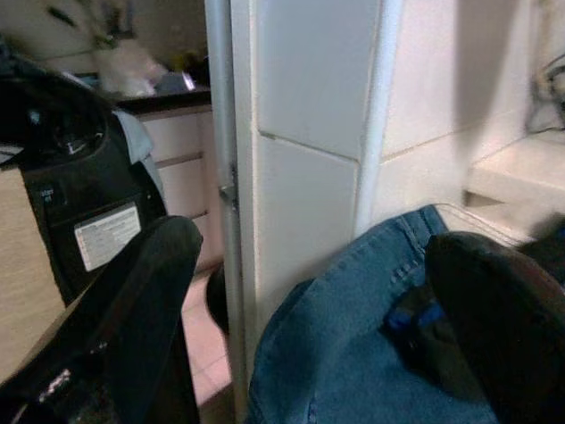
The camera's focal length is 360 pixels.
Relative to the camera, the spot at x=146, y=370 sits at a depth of 70 millimetres.
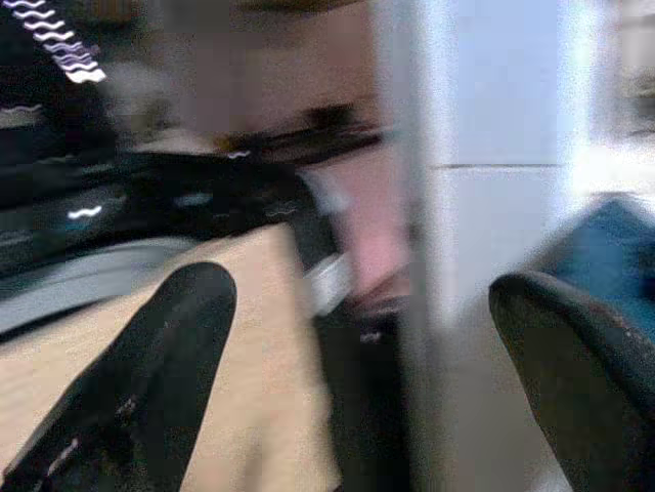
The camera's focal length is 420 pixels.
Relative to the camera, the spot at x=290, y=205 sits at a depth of 419 millimetres.
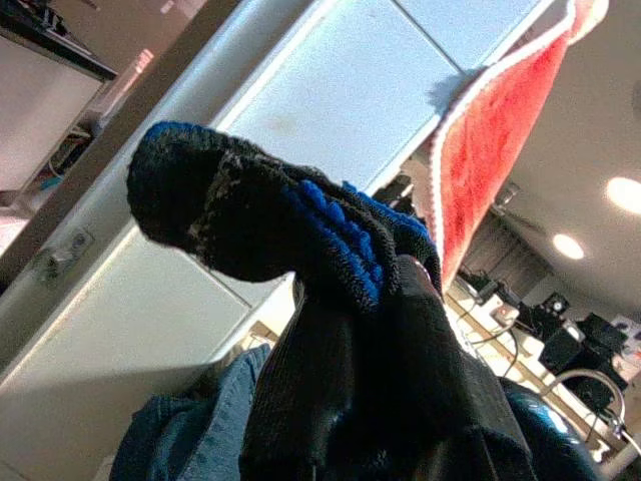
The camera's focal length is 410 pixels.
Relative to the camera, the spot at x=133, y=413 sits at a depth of 341 millimetres.
